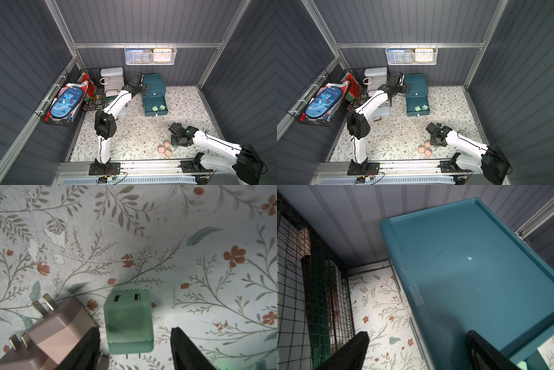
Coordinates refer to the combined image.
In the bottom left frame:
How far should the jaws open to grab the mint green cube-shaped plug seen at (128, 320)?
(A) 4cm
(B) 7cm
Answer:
(A) 4cm
